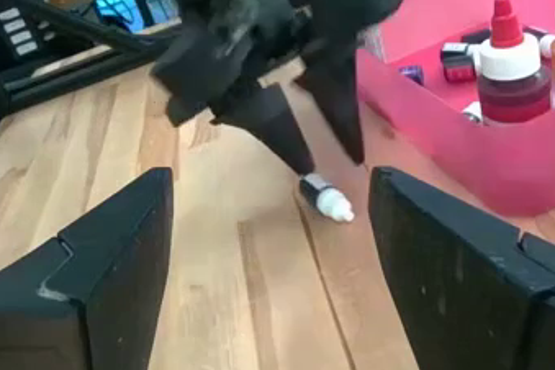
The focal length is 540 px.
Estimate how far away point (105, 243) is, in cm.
7.2
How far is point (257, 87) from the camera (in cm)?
36.1
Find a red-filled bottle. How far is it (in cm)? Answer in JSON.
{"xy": [513, 74], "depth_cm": 27.3}
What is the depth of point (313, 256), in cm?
32.3
